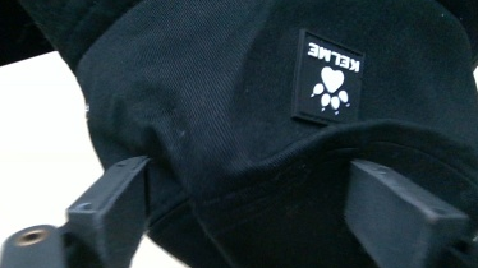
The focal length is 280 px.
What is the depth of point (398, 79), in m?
0.109
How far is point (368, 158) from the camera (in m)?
0.090
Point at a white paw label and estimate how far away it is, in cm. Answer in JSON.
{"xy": [330, 64], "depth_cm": 9.8}
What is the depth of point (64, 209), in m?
0.215
